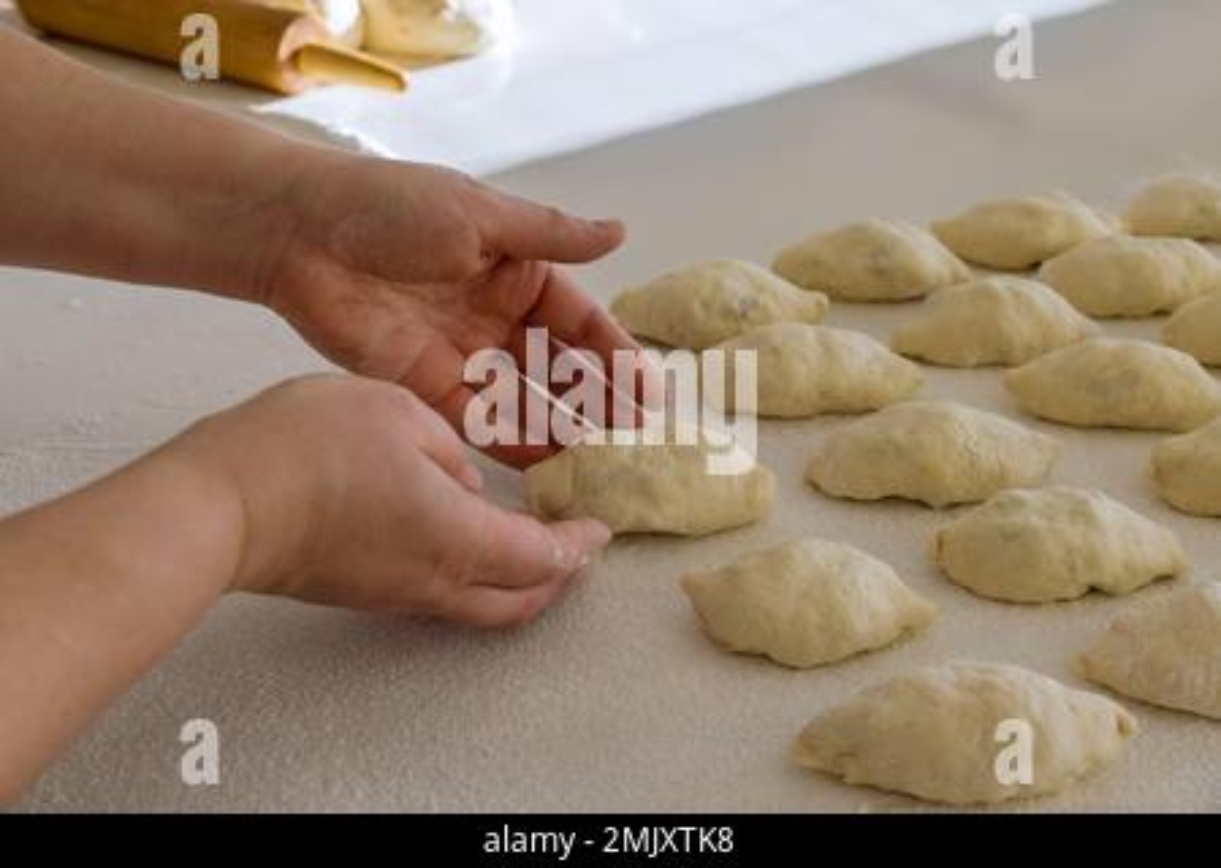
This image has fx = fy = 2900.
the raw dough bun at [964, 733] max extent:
11.0 cm
